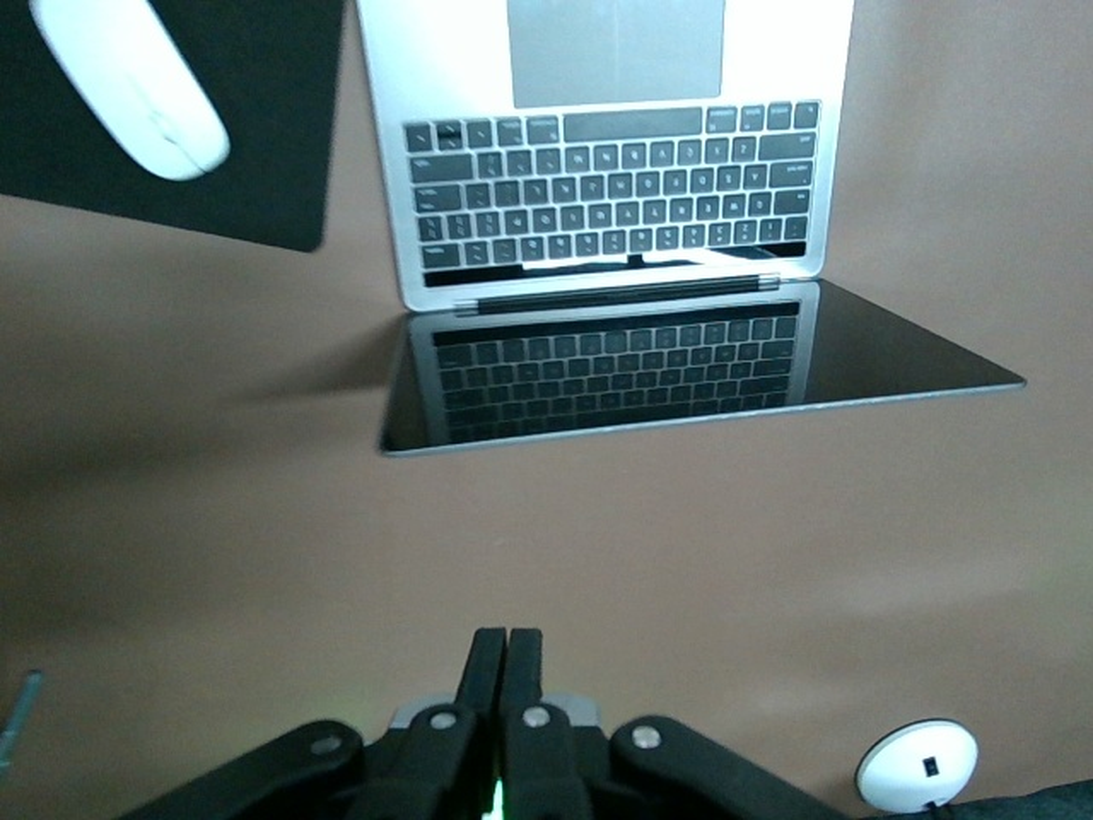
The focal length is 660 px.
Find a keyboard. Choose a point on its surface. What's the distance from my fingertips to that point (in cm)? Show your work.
Where the fingertips would meet: at (510, 667), depth ≈ 16.4 cm
Keyboard: at (593, 183), depth ≈ 43.4 cm
Ahead = object depth - fingertip depth = 43.4 - 16.4 = 27.0 cm
Right of the fingertips ≈ 3.8 cm
Down from the fingertips ≈ -21.6 cm
Distance = sqrt(ahead^2 + right^2 + down^2) = sqrt(27.0^2 + 3.8^2 + (-21.6)^2) = 34.8 cm
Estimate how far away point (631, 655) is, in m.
0.618
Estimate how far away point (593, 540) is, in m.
0.558
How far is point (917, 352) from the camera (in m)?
0.349
